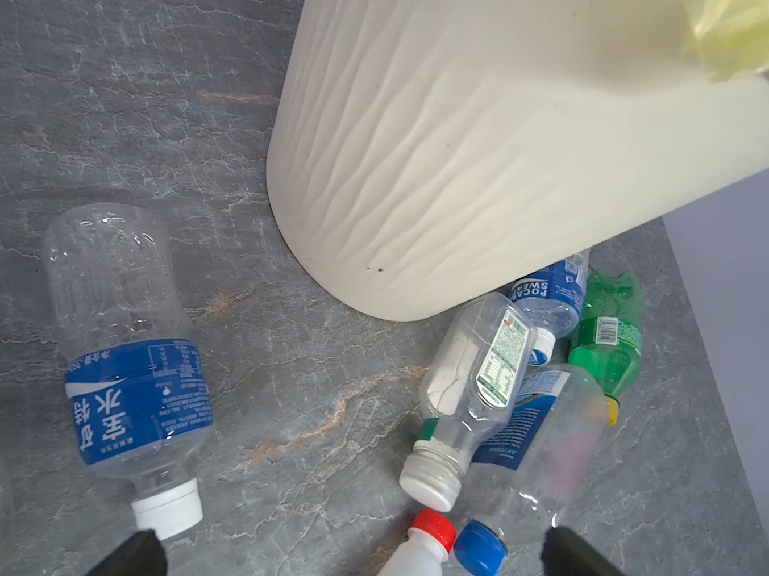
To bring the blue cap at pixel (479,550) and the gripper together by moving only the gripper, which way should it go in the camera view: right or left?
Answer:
Right
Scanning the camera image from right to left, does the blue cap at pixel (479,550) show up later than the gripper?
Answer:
No
